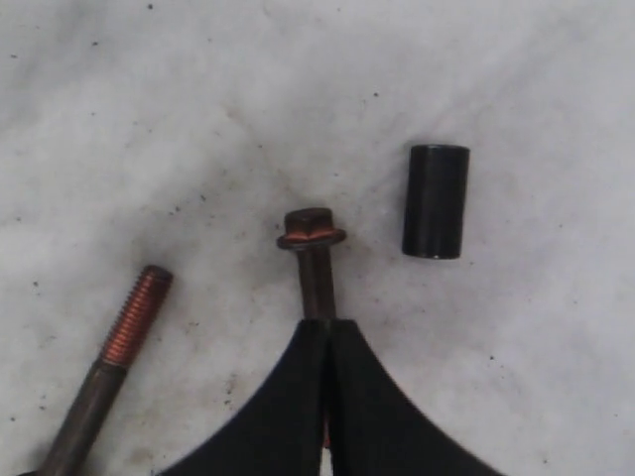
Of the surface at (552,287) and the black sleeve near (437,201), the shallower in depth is the black sleeve near (437,201).
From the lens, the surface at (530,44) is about 163 millimeters away.
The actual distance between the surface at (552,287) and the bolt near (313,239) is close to 90 millimeters.
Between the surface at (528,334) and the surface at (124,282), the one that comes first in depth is the surface at (124,282).
